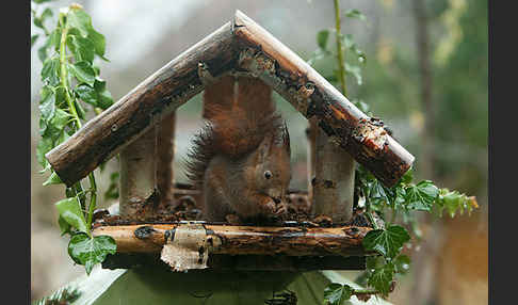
**what depth is the wooden log near (244, 239) at
No need to be exact. Write numbers in words.**
Ninety-seven centimetres

**Give the depth of the red squirrel near (240, 153) relative to the camera. No need to be exact. Write numbers in words.**
One hundred three centimetres

**Can you tell how far the surface at (332, 124) is from the camera? No need to be exact. Write numbers in words.**
Ninety-seven centimetres

**how far away is the surface at (255, 65) from the camera in this shot
No need to be exact. Write numbers in words.**
Ninety-eight centimetres

